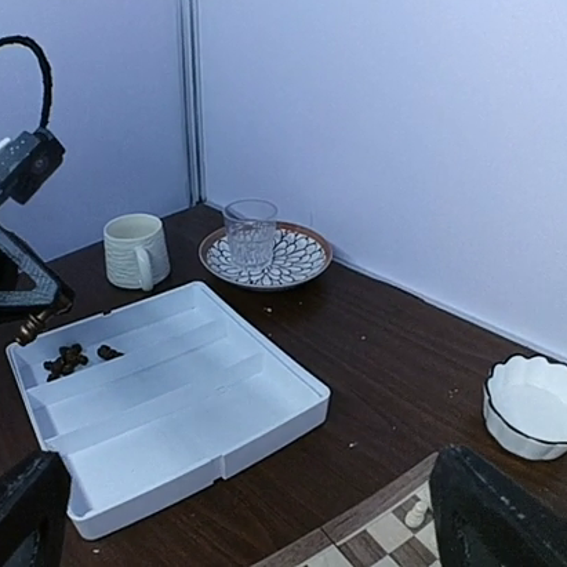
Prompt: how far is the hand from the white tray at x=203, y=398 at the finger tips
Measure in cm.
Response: 42.6

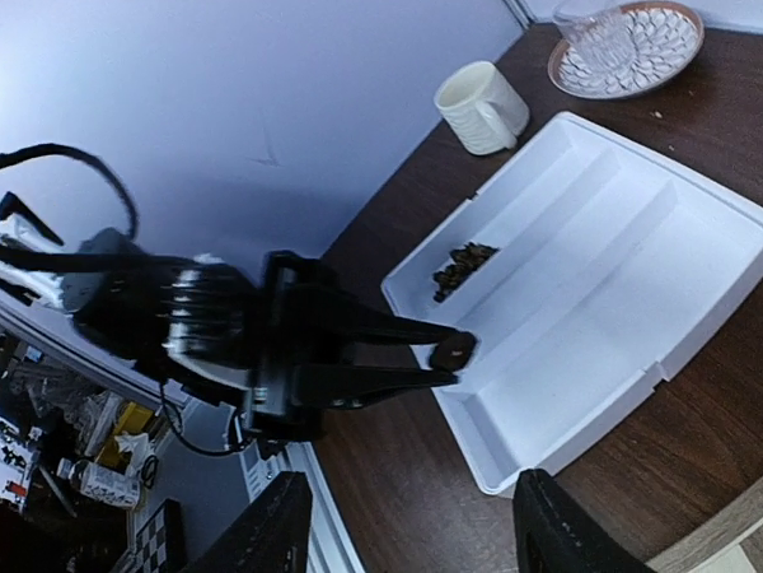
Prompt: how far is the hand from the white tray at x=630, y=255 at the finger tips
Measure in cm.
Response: 30.7

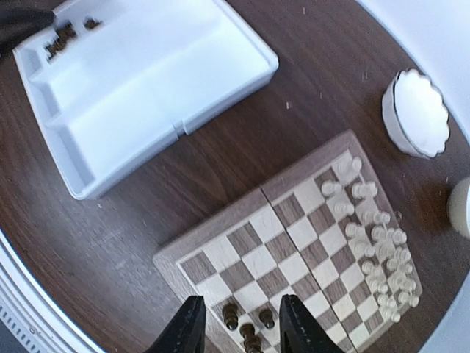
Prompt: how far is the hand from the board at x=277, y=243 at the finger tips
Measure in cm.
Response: 18.1

